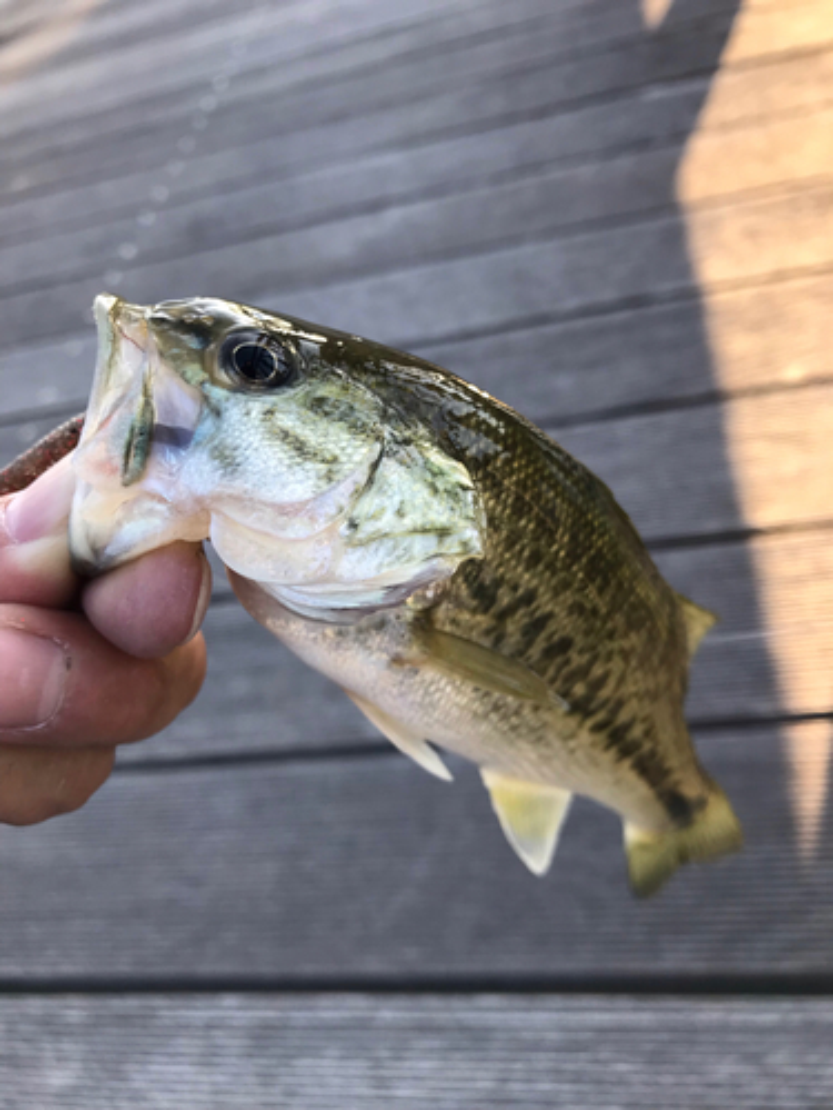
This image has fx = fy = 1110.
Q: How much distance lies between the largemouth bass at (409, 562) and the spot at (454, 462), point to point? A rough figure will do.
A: About 2 centimeters, straight-line.
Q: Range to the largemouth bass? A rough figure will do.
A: 19 centimeters, roughly.
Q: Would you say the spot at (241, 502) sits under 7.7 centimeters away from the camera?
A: no
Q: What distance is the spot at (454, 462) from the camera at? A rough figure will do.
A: Its depth is about 19 centimeters.
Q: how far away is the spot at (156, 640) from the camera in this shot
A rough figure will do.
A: Estimated at 19 centimeters.
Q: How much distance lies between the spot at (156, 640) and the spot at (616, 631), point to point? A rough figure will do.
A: About 9 centimeters, straight-line.
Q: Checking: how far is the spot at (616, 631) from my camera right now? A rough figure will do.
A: About 22 centimeters.
